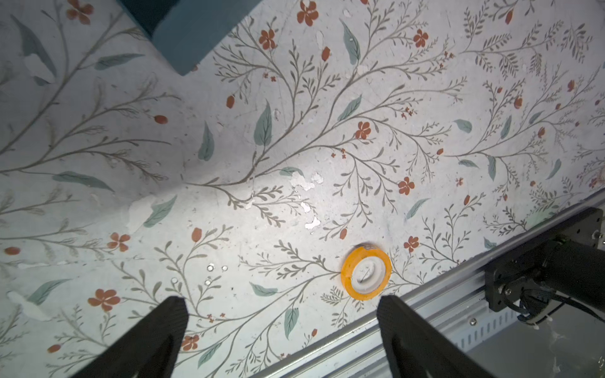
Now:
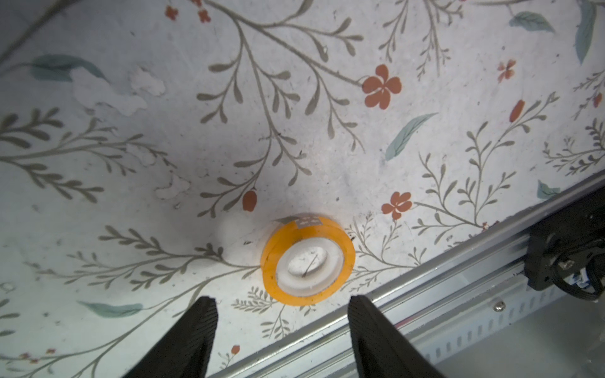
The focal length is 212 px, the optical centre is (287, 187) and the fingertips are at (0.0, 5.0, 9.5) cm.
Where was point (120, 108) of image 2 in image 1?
[304, 187]
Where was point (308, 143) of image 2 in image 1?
[373, 207]
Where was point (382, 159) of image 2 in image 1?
[405, 218]
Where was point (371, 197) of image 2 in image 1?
[399, 238]
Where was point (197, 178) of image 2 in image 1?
[324, 219]
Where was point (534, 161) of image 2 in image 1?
[479, 226]
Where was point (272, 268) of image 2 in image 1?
[349, 273]
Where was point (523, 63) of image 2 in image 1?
[466, 179]
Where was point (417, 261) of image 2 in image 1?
[421, 281]
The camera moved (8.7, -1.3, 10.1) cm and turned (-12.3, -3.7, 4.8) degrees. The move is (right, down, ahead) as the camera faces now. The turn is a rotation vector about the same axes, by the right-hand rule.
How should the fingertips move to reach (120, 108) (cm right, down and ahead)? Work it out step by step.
Match in image 1: (304, 187)
Lens distortion: small
Without the rotation = (304, 187) rotated by (12.3, 3.7, -4.8) degrees = (316, 139)
Shift in x = 316 - 120 = 196 px
Pixels from centre = 316 - 287 = 29 px
Depth = (focal length * move right - pixels from centre * move ahead) / shift = (212 * 8.7 - 29 * 10.1) / 196 = (1844.4 - 292.9) / 196 = 1551.5 / 196 = 7.9 cm
Right of the camera ~ -6.2 cm
Down from the camera ~ -2.8 cm
Offset = (right, down, depth) - fingertips = (-6.2, -2.8, 7.9) - (0.0, 5.0, 9.5) = (-6.2, -7.8, -1.6) cm
Between the fingers? no
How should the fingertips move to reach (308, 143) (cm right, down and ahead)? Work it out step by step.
Match in image 1: (373, 207)
Lens distortion: small
Without the rotation = (373, 207) rotated by (12.3, 3.7, -4.8) degrees = (390, 153)
Shift in x = 390 - 308 = 82 px
Pixels from centre = 390 - 287 = 103 px
Depth = (focal length * move right - pixels from centre * move ahead) / shift = (212 * 8.7 - 103 * 10.1) / 82 = (1844.4 - 1040.3) / 82 = 804.1 / 82 = 9.8 cm
Right of the camera = (x - centre x) * depth / focal length = (308 - 287) * 9.8 / 212 = 1.0 cm
Down from the camera = (y - centre y) * depth / focal length = (143 - 187) * 9.8 / 212 = -2.0 cm
Offset = (right, down, depth) - fingertips = (1.0, -2.0, 9.8) - (0.0, 5.0, 9.5) = (1.0, -7.0, 0.3) cm
Between the fingers? no
